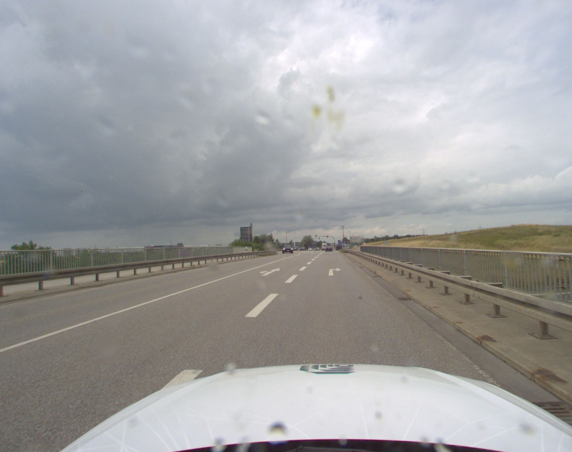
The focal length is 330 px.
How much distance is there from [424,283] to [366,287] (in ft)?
6.54

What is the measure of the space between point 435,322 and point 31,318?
27.9ft

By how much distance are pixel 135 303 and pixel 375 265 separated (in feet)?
50.4

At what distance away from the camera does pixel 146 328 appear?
643 cm

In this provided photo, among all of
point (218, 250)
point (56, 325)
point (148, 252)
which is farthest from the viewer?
point (218, 250)

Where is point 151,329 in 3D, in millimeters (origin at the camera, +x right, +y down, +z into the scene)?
(-2419, 1875, 6262)

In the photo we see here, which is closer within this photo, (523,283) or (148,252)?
(523,283)

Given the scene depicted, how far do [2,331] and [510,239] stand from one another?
84656 millimetres

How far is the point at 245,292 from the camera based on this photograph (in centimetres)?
1093

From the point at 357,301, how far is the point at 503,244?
71351 millimetres

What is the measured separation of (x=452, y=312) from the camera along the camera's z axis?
6242 millimetres

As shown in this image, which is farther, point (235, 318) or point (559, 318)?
point (235, 318)

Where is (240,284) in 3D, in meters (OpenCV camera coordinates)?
(-1.74, 2.29, 13.21)

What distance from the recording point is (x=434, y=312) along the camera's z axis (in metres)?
6.53

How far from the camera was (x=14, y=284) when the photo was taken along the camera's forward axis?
1071cm

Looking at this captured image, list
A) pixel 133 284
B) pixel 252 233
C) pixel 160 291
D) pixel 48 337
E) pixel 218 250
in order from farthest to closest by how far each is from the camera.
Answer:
1. pixel 252 233
2. pixel 218 250
3. pixel 133 284
4. pixel 160 291
5. pixel 48 337

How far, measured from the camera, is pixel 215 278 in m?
16.0

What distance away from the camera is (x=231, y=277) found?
1614 centimetres

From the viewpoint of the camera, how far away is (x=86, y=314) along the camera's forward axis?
8.05 meters

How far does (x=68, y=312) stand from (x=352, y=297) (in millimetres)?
7048

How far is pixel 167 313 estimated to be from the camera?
7714mm

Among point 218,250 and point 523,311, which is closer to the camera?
point 523,311

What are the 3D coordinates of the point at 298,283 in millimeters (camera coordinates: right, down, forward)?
(538, 2234, 12783)
